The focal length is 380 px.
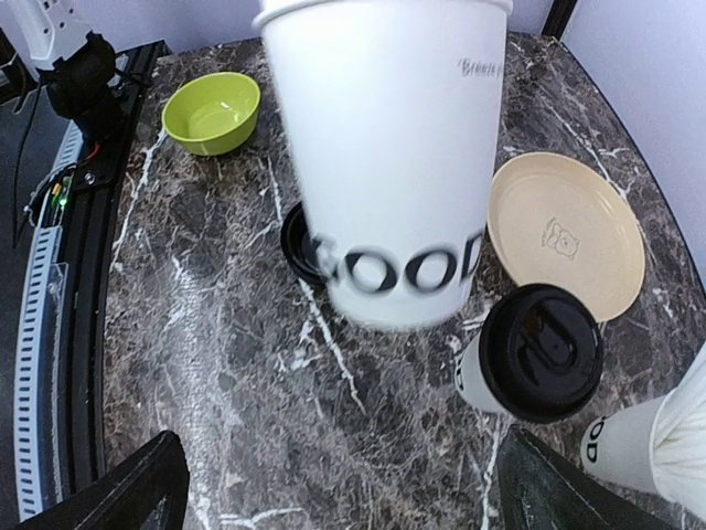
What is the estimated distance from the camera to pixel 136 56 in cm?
50.1

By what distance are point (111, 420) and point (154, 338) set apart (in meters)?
0.090

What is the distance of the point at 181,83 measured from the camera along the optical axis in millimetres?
462

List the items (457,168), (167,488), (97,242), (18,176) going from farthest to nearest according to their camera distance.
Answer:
1. (18,176)
2. (97,242)
3. (457,168)
4. (167,488)

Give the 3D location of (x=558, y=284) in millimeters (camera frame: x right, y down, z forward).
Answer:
(215, 18, 335)

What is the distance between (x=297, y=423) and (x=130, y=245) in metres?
0.248

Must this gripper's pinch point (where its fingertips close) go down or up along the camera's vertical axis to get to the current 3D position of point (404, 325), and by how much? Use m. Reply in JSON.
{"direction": "up", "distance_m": 0.030}

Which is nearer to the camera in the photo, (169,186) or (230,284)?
(230,284)

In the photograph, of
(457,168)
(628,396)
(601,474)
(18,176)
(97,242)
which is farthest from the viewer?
(18,176)

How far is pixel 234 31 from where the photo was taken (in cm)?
52.2

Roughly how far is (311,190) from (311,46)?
0.047m

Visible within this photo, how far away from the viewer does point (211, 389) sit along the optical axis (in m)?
0.301

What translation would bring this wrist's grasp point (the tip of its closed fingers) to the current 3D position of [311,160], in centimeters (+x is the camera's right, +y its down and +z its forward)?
(-1.0, -8.4, 1.9)

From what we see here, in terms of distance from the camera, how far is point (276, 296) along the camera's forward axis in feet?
1.101

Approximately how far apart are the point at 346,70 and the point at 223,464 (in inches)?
11.87

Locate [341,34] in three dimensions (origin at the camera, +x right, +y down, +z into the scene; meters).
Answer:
(0.000, -0.058, 0.084)

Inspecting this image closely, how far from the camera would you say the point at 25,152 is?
0.417 meters

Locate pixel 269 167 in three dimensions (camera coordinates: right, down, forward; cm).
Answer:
(-7.9, -10.7, 39.5)

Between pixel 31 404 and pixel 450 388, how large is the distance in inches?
16.38

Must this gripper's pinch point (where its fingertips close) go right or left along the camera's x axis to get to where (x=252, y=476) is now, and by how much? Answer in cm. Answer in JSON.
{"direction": "left", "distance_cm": 7.5}

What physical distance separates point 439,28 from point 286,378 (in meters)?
0.283

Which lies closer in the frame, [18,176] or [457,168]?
[457,168]

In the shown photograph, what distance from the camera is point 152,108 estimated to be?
44.1 centimetres

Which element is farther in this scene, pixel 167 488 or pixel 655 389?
pixel 655 389

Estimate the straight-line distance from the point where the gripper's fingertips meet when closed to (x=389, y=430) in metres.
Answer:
0.216

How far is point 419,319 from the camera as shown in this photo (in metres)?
0.134

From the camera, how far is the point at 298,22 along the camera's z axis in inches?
3.42
